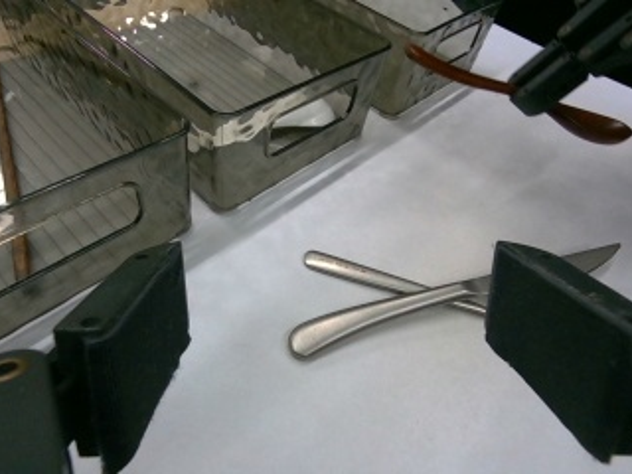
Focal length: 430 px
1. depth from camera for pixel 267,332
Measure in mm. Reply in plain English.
Roughly 229 mm.
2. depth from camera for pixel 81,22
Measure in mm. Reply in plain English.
Roughly 259 mm.
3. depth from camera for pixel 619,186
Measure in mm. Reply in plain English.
Roughly 370 mm.
